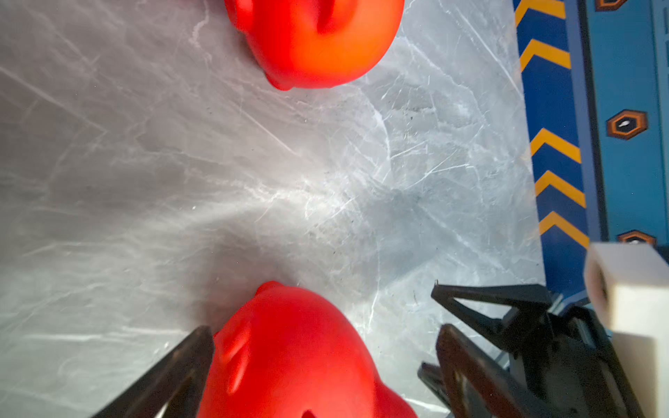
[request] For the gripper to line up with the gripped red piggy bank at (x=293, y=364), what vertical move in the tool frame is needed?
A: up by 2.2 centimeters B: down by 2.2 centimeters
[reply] B
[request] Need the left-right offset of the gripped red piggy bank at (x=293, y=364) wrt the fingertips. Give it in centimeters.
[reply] Left by 1.5 centimeters.
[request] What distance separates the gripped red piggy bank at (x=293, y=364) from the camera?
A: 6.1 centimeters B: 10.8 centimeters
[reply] B
